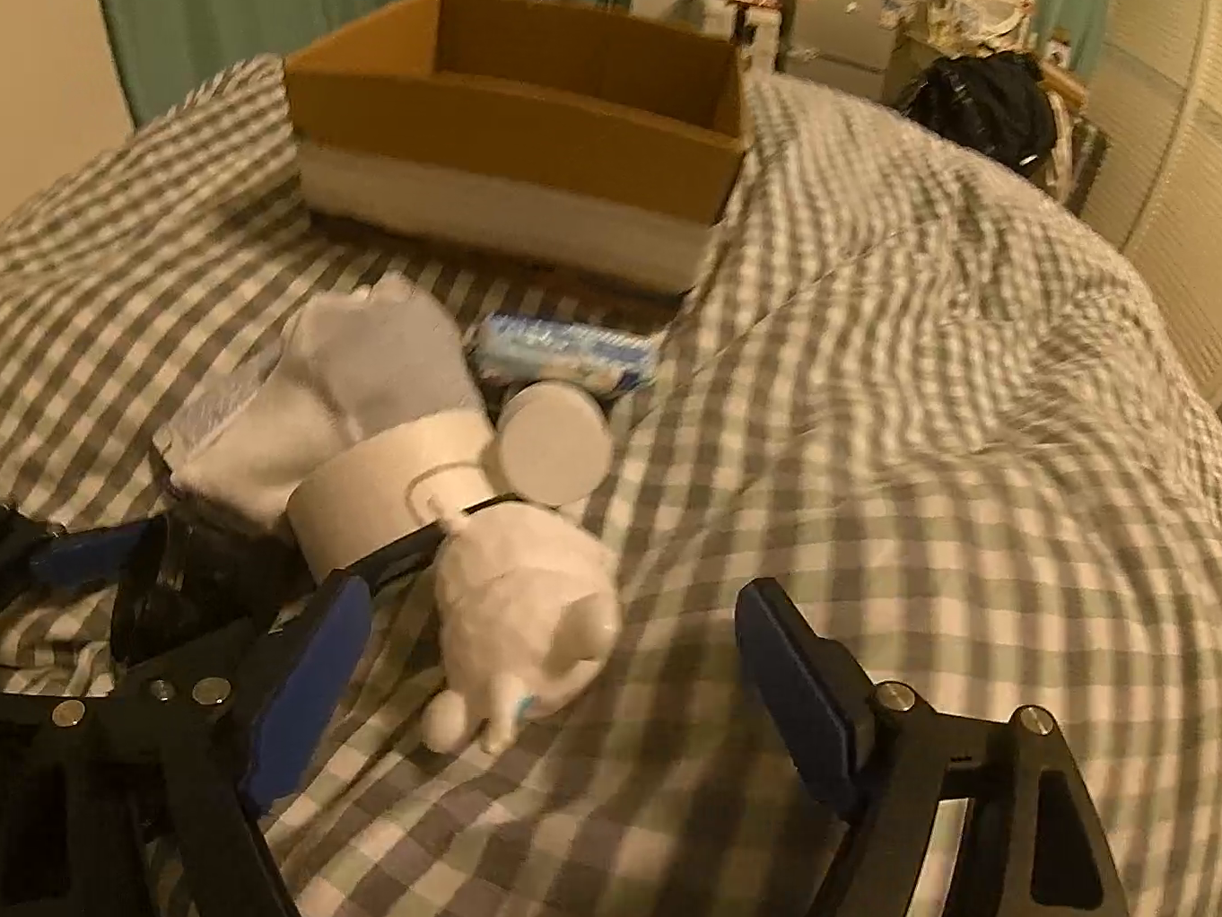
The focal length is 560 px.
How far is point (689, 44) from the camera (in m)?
0.298
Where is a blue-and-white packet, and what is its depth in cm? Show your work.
Pixel: (566, 352)
Edges: (470, 343), (653, 369)
Size in the image = sqrt((653 - 470)^2 + (369 - 343)^2) = 185 px
Physical size: about 7.7 cm
Depth = focal length * physical size / size in the image = 560 * 7.7 / 185 = 23.3 cm
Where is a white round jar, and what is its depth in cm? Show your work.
Pixel: (555, 438)
Edges: (497, 425), (610, 465)
Size in the image = sqrt((610 - 497)^2 + (465 - 425)^2) = 120 px
Physical size: about 3.7 cm
Depth = focal length * physical size / size in the image = 560 * 3.7 / 120 = 17.3 cm
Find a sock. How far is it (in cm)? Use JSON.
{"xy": [368, 384], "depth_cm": 17.8}
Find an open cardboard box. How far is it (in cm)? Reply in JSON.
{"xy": [519, 125], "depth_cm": 20.4}
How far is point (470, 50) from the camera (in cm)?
33.3
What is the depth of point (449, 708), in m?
0.114
